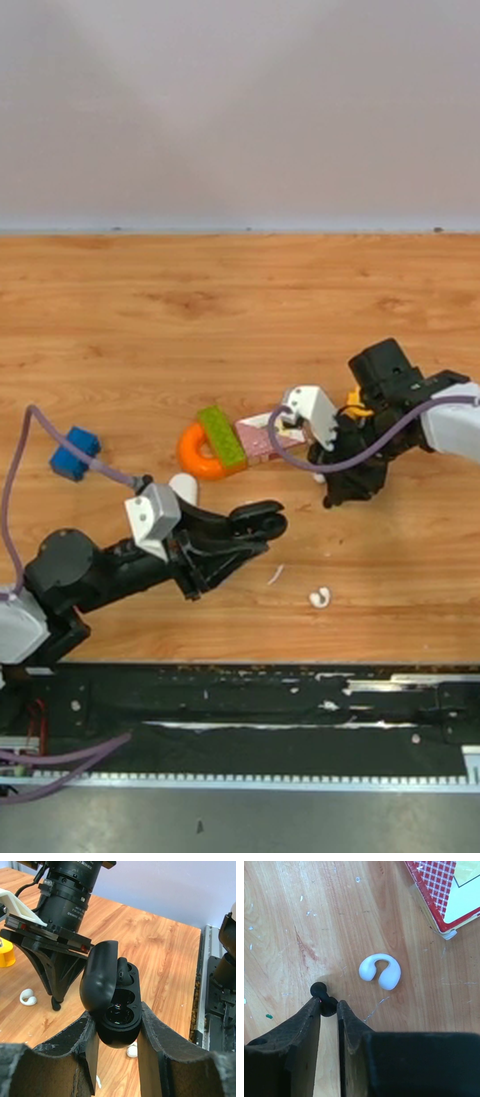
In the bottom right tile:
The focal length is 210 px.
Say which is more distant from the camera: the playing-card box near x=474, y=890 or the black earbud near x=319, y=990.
The black earbud.
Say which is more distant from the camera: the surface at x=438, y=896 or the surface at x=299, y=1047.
The surface at x=438, y=896.
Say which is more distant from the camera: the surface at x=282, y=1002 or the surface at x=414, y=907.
The surface at x=282, y=1002.
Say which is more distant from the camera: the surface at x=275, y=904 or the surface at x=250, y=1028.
The surface at x=250, y=1028.
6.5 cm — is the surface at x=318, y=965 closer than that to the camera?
Nope
